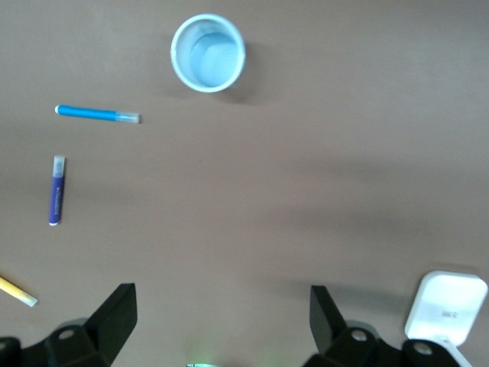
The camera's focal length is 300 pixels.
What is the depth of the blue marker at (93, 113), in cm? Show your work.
Actual size ≈ 13.3 cm
Edge pixels: (55, 109), (138, 118)
Size in pixels = sqrt((138 - 55)^2 + (118 - 109)^2) = 83 px
Distance = focal length * actual size / size in pixels = 300 * 13.3 / 83 = 48.1 cm
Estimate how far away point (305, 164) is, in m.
0.50
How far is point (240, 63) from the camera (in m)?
0.37
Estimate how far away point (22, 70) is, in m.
0.46
